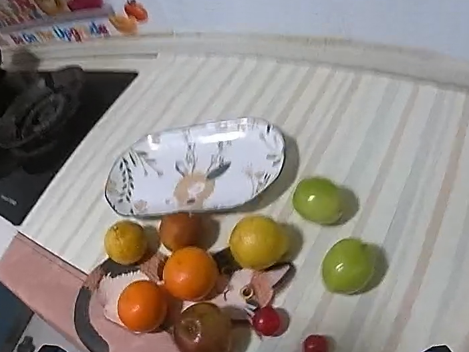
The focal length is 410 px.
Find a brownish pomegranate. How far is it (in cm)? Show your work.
Position in the image: (203, 330)
Endpoints: (171, 332), (233, 332)
Apparent size = 233 - 171 = 62 px
Real size ≈ 6.6 cm
Distance from the camera = focal length · real size / apparent size = 410 · 6.6 / 62 = 43.6 cm
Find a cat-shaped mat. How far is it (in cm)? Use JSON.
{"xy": [93, 320], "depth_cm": 52.6}
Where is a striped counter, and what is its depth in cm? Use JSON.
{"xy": [435, 192], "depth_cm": 47.3}
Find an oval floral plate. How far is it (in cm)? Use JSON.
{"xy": [196, 167], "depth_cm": 60.2}
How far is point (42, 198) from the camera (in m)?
0.699
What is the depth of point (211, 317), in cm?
42.3
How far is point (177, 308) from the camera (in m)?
0.497
